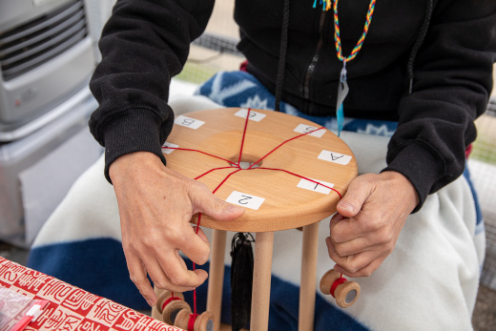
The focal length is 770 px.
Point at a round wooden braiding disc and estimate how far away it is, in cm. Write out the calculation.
Position in the image: (261, 180)
Opposite edges: (168, 138), (345, 188)
Span in pixels = √((345 - 168)² + (188 - 138)²) = 184 px
Real span ≈ 22.6 cm
Depth = focal length × real span / span in pixels = 770 × 22.6 / 184 = 94.6 cm
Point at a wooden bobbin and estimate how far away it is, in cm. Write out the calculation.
Position in the image: (341, 290)
Opposite edges: (322, 276), (356, 299)
Span in pixels = √((356 - 322)² + (299 - 276)²) = 41 px
Real span ≈ 5.2 cm
Depth = focal length × real span / span in pixels = 770 × 5.2 / 41 = 97.7 cm
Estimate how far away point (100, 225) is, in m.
1.176
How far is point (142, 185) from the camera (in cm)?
87.0
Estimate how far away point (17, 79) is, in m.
1.420
